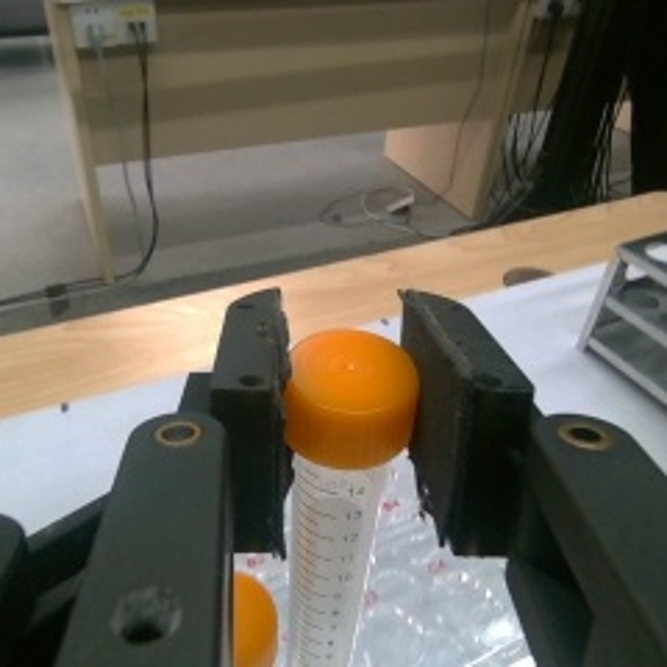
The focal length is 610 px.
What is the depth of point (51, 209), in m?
2.008
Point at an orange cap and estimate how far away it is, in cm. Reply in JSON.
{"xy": [351, 393], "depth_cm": 9.2}
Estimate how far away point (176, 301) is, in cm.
43.8
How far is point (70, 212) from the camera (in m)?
1.997
